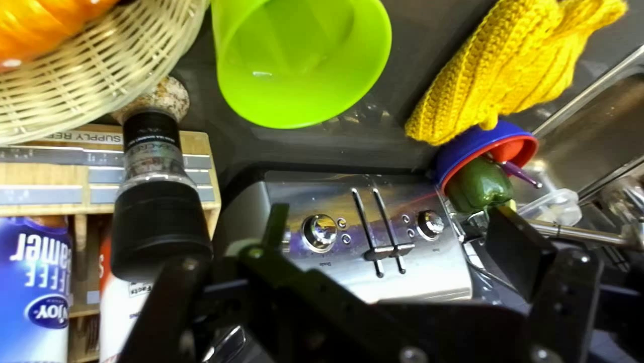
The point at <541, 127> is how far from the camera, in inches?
22.4 inches
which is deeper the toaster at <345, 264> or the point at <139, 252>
The toaster at <345, 264>
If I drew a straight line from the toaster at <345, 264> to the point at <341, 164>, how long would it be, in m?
0.141 metres
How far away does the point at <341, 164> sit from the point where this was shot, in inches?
18.5 inches
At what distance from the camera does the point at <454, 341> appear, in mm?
84 millimetres
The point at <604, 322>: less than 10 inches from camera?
Yes
